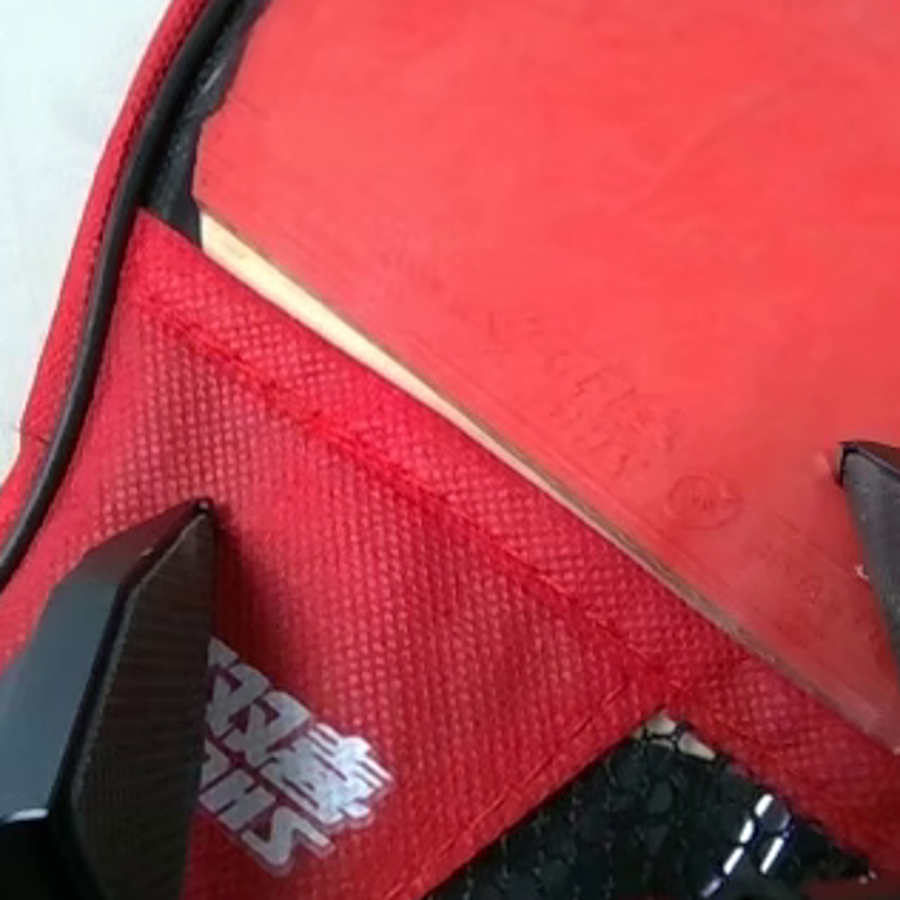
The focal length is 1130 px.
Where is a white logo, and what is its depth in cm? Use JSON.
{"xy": [294, 761], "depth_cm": 14.2}
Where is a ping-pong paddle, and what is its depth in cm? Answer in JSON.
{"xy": [861, 138], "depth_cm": 16.5}
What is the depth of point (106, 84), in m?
0.177
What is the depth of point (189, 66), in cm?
16.8
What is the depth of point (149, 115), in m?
0.166
